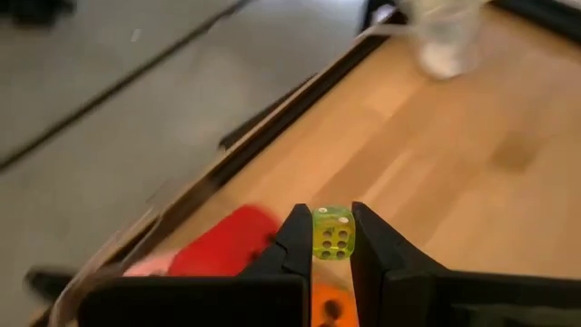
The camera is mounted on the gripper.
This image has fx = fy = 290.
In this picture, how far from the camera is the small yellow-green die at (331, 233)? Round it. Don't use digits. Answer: Nine centimetres.
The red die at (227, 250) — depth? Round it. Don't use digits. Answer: Twenty-six centimetres.
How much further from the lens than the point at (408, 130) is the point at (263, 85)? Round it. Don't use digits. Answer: One hundred fifteen centimetres.
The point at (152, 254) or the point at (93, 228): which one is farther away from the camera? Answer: The point at (93, 228).
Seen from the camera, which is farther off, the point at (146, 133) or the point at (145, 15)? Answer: The point at (145, 15).
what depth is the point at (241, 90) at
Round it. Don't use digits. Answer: One hundred sixty centimetres.
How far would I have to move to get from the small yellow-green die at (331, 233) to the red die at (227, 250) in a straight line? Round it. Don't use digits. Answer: Nineteen centimetres.
